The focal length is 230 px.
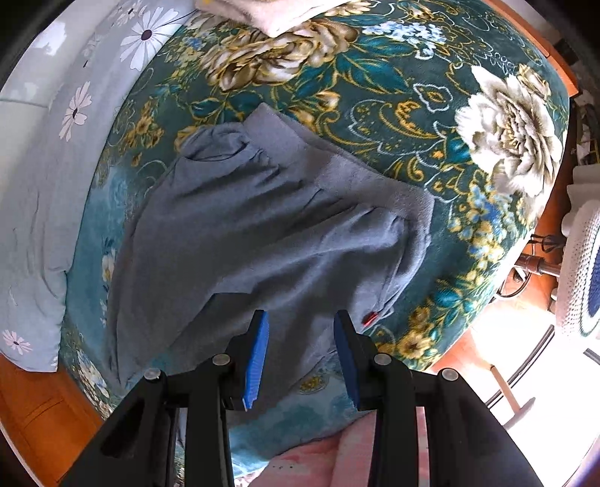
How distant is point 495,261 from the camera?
210 millimetres

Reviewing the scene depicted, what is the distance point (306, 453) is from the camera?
0.290 m

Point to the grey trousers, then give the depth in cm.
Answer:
(263,232), 25.1 cm

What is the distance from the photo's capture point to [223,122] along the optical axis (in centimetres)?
25.8

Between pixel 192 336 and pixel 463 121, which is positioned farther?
pixel 192 336

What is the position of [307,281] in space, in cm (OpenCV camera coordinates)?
(0.9, 2.6, 24.2)

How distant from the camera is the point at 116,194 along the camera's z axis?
32.0 cm

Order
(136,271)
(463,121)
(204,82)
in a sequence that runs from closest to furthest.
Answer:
(463,121), (204,82), (136,271)

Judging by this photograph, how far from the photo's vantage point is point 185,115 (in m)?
0.269

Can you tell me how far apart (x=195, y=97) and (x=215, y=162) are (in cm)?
15.1

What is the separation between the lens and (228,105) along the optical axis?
0.253 m

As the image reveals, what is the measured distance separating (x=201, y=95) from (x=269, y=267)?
279mm

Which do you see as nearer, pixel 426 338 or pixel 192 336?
pixel 426 338

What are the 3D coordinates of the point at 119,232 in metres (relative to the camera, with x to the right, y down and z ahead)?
(-0.333, -0.046, 0.328)

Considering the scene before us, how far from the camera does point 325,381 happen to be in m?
0.282

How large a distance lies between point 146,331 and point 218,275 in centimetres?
20.5

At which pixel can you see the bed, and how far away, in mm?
(431, 86), 196 mm

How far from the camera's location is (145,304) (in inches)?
12.39

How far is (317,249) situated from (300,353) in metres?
0.138
